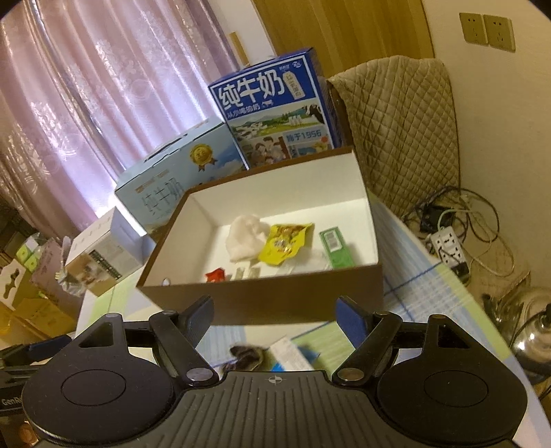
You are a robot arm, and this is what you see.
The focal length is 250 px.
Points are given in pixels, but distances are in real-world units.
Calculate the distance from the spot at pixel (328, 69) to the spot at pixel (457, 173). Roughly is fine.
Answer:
59 cm
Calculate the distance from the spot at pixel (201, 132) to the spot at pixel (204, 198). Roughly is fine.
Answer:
14 cm
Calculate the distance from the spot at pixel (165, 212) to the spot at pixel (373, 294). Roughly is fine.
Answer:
46 cm
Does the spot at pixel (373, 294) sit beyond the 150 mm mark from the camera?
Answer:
Yes
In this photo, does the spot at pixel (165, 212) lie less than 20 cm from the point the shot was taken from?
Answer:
No
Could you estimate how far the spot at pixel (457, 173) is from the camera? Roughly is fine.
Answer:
73 cm
